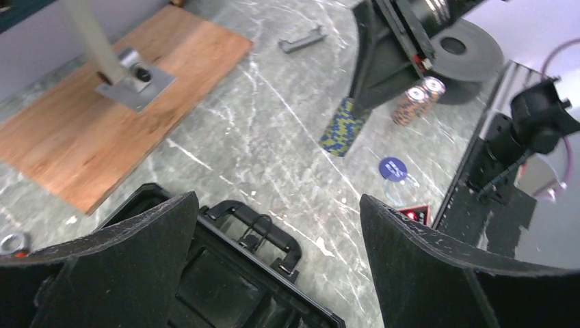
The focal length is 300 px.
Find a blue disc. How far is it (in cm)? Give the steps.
Pixel: (391, 167)
Edge pixels: (379, 169), (406, 169)
Size in pixels = 406 - 379 = 27 px
Real size ≈ 4.8 cm
Distance = focal length × real size / size in pixels = 300 × 4.8 / 27 = 53.3 cm
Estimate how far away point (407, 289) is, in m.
0.089
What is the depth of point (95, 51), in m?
0.412
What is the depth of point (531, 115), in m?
0.419
